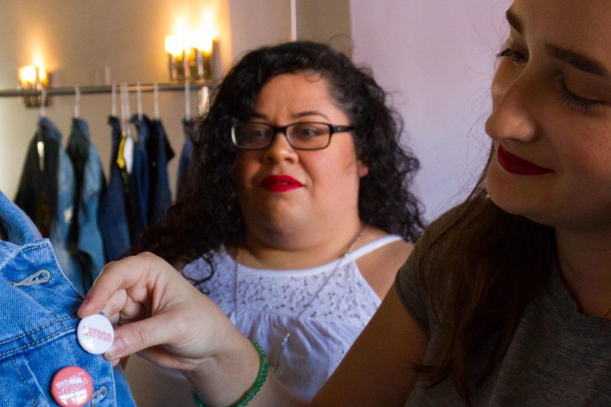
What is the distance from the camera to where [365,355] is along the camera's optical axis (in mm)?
1126

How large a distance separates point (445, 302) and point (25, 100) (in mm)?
3306

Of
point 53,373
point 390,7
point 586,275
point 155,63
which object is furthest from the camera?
point 155,63

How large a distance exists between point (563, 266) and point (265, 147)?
0.94 metres

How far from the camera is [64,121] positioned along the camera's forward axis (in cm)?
408

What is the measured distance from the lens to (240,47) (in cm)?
320

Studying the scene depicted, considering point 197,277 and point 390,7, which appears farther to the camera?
point 390,7

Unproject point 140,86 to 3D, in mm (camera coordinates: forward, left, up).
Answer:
(2952, 649, 459)

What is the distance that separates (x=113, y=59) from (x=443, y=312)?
3.25 metres

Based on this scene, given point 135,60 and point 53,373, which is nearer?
point 53,373

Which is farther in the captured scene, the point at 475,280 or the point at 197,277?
the point at 197,277

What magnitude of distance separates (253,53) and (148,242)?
0.56m

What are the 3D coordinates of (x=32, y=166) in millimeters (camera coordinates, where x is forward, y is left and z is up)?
(2963, 1090, 147)

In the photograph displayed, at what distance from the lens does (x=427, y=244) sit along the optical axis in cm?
112

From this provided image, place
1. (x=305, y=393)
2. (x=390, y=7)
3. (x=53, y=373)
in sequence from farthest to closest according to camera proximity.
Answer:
(x=390, y=7) → (x=305, y=393) → (x=53, y=373)

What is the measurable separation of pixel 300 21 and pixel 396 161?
1.19 metres

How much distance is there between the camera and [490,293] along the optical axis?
1.00 metres

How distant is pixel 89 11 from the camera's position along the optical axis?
3949 millimetres

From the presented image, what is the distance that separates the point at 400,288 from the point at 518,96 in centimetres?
39

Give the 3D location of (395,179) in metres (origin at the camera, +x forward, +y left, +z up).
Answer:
(2.01, -0.24, 0.06)

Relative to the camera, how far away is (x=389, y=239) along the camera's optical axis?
1.88 m

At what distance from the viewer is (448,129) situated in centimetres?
248

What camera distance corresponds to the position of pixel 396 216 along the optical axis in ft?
6.60
